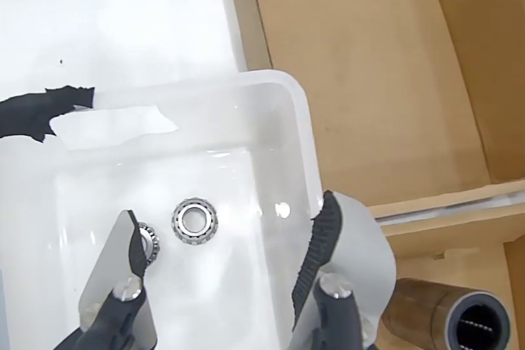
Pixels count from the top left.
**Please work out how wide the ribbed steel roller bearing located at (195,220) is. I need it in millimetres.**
I'd put it at 36 millimetres.

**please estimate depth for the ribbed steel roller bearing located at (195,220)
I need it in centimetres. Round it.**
It's 25 centimetres away.

